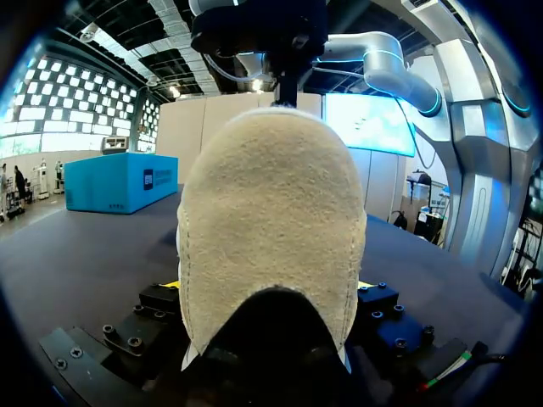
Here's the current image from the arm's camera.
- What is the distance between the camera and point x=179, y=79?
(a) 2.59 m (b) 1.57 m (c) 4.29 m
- (c)
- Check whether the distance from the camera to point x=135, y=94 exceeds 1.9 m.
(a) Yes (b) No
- (a)
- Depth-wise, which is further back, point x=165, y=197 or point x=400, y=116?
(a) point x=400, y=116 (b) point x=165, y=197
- (a)
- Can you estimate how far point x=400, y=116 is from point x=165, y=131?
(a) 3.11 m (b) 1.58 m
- (a)
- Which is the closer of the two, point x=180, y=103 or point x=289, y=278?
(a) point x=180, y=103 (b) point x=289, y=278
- (b)
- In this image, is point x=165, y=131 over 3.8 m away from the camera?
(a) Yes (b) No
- (b)
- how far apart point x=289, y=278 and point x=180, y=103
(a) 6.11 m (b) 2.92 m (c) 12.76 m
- (b)
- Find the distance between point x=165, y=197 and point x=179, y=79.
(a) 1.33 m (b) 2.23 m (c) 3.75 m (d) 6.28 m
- (d)
